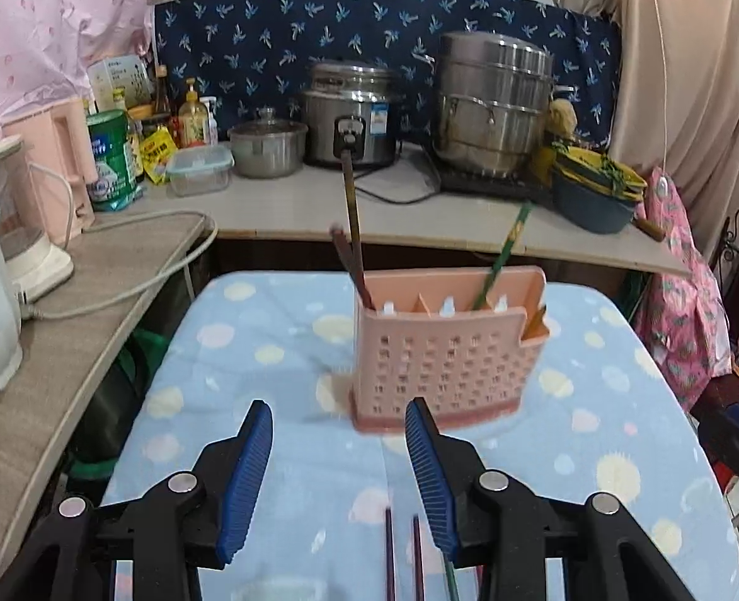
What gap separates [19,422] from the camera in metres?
0.242

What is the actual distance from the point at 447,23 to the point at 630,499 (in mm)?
1155

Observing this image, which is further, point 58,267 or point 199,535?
point 58,267

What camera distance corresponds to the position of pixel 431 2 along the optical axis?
0.850m

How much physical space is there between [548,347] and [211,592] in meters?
0.482

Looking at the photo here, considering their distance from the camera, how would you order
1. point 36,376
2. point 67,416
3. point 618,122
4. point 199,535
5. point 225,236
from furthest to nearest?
point 618,122
point 225,236
point 36,376
point 67,416
point 199,535

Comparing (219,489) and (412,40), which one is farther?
(412,40)

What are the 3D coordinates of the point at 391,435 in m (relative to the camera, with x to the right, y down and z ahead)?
(0.023, 0.133, 0.368)

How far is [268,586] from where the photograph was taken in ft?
0.772

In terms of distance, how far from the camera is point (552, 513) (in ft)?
0.221

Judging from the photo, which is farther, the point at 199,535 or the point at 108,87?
the point at 108,87

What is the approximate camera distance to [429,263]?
0.711 meters

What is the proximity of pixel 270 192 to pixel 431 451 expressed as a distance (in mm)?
761

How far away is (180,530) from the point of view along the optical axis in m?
0.060

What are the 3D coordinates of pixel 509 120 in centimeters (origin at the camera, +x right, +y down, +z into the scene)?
(30.3, -38.0, 72.2)

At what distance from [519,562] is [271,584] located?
274 millimetres

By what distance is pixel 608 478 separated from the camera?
32.0 cm

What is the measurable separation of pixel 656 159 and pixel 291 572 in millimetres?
1385

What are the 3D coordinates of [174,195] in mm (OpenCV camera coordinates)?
(-421, -232, 749)

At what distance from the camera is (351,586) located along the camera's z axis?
0.243 metres

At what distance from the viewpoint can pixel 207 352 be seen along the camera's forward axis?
17.33 inches

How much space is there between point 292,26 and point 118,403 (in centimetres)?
104.8

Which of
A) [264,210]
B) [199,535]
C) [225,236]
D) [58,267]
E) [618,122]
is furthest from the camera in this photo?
[618,122]
